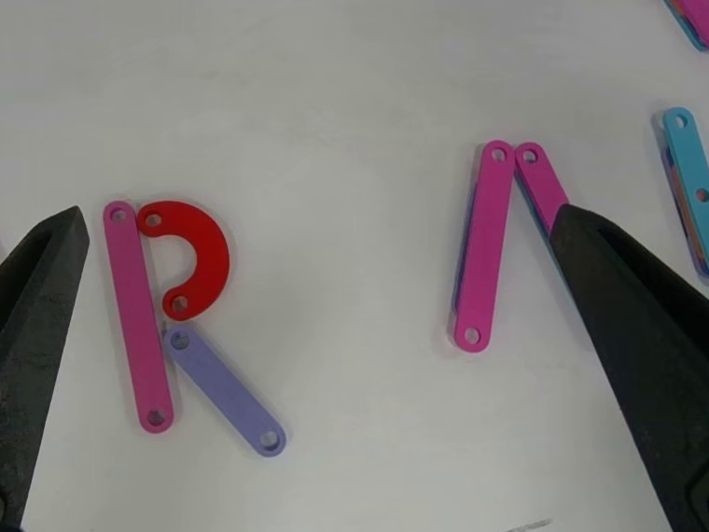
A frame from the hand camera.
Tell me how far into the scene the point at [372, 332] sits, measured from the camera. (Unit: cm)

34.9 centimeters

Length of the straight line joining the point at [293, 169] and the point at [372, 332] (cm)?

10.9 centimeters

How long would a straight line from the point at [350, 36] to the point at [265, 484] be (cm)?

28.5 centimeters

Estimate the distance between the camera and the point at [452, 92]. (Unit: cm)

40.4 centimeters

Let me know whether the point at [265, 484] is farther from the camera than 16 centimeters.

yes

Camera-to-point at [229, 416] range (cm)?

31.7 centimeters

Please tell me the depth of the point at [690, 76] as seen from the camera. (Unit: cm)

44.7 centimeters

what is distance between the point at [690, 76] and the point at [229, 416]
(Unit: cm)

39.0 centimeters

